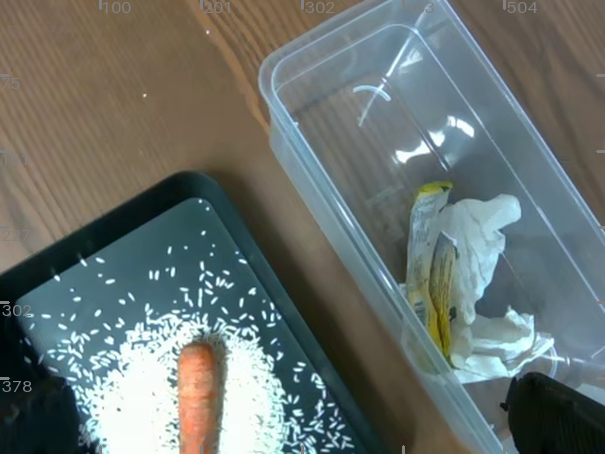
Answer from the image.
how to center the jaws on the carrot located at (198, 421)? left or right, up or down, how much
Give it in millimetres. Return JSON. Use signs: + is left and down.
{"left_mm": 61, "down_mm": 179}

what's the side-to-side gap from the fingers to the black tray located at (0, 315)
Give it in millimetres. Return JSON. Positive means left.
{"left_mm": 200}

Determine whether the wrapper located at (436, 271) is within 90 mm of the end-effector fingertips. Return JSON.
{"estimate": false}

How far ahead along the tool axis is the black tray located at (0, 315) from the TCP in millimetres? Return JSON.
{"estimate_mm": 191}

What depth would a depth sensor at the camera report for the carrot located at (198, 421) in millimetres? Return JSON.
{"estimate_mm": 314}

